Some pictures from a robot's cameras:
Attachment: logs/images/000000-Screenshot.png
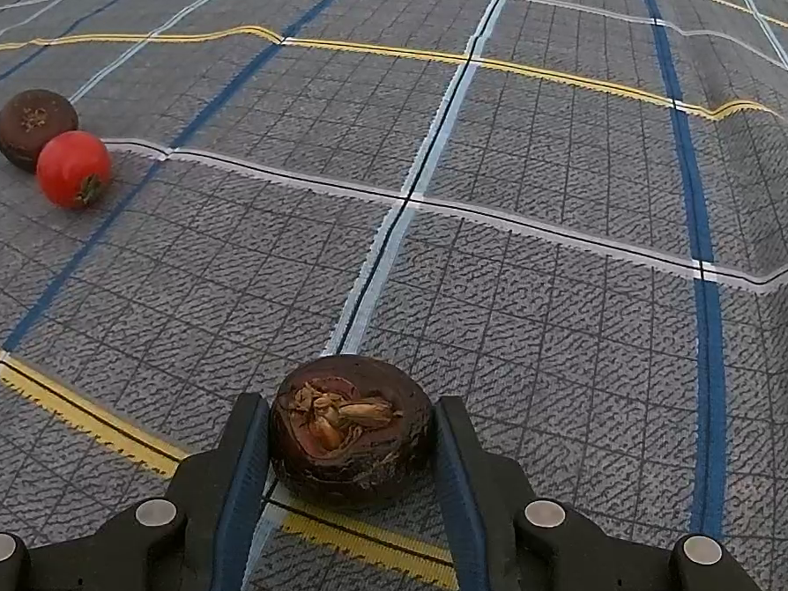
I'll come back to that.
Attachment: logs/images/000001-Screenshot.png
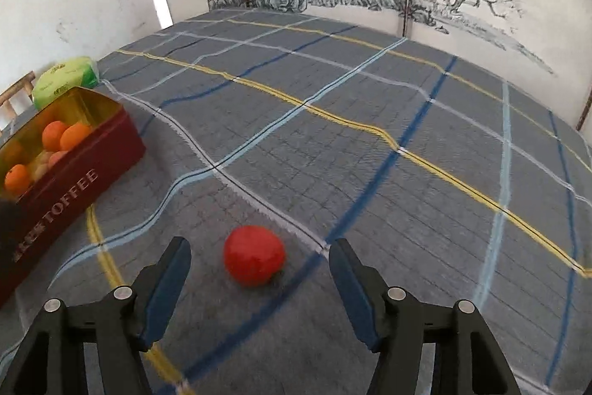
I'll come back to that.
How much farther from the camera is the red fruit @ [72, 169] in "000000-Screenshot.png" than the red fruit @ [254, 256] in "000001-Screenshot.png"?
0.066 m
